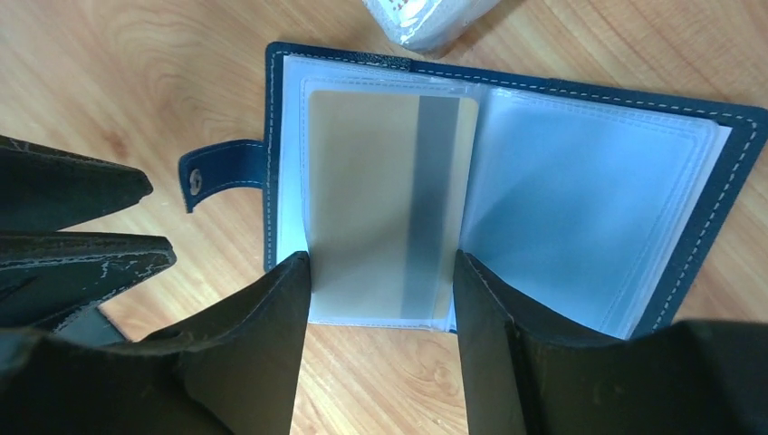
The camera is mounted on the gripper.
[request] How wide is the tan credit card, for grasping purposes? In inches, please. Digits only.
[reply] 2.1
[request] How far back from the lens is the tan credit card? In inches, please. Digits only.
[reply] 5.3
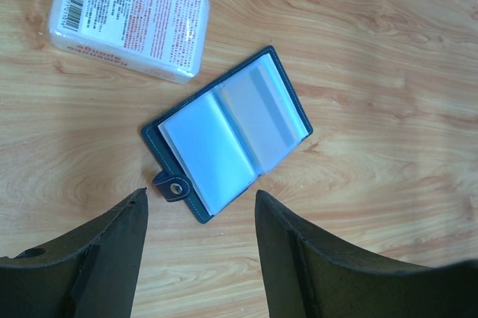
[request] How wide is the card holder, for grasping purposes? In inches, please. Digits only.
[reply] 3.9
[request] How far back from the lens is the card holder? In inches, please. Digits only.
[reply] 10.8
